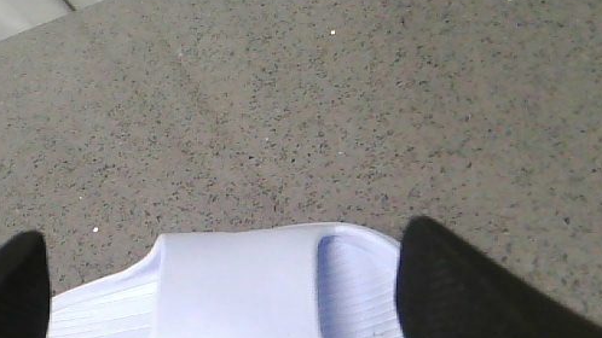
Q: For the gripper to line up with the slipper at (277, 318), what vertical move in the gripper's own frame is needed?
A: down: 107 millimetres
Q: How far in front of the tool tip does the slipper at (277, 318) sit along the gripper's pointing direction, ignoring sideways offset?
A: about 112 millimetres
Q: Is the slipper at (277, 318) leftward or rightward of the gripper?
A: right
